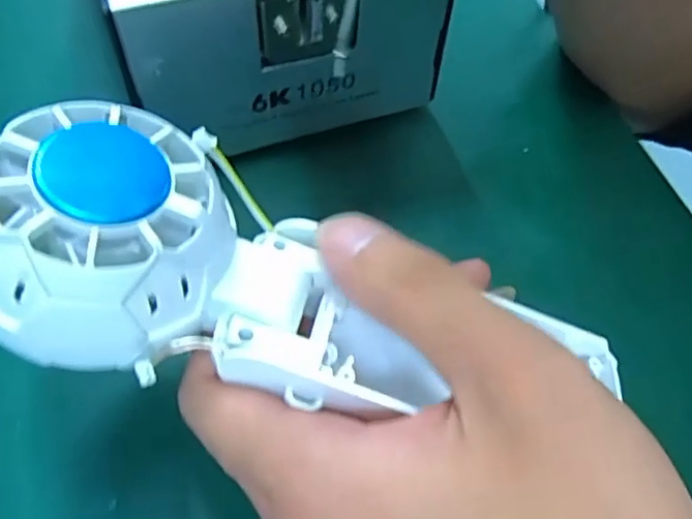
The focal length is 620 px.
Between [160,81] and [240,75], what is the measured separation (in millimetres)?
29

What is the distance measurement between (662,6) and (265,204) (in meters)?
0.170

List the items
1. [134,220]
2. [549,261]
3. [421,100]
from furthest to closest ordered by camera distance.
1. [421,100]
2. [549,261]
3. [134,220]

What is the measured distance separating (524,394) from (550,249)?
5.36 inches

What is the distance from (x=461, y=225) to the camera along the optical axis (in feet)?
0.829

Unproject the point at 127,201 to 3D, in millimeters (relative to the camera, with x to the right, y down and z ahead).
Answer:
(-47, -13, 134)

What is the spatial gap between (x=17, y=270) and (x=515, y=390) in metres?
0.104

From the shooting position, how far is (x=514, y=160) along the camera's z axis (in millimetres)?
272

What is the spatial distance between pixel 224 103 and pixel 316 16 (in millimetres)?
48

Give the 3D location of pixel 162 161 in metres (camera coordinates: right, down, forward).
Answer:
(-0.042, -0.023, 0.143)

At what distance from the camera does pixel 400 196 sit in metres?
0.260

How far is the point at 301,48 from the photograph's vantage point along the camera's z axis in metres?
0.226

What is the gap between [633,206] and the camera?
262mm

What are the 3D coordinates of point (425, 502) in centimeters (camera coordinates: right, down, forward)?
(1.6, 4.8, 12.0)

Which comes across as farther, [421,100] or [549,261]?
[421,100]

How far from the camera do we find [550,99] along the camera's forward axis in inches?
11.49

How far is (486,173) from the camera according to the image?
0.881 feet

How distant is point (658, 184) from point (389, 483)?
212 millimetres

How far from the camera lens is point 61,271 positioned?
0.409 ft

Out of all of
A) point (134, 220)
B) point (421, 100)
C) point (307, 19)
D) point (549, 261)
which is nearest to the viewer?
point (134, 220)

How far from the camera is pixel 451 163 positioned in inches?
10.59

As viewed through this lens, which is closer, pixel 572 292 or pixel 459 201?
pixel 572 292

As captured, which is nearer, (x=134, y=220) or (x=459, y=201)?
(x=134, y=220)
